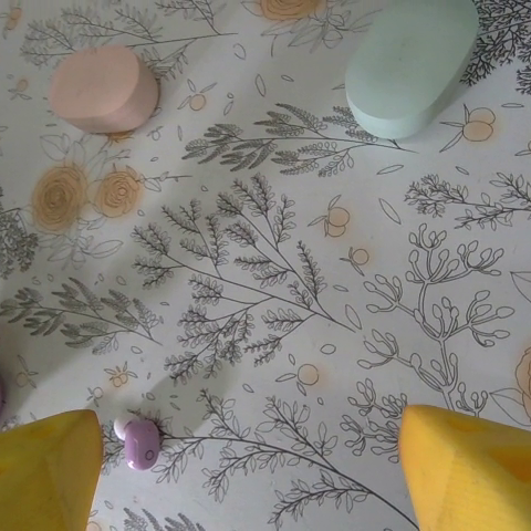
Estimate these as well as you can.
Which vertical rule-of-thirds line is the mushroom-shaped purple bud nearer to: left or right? left
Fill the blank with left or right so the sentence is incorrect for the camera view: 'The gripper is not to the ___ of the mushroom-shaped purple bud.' right
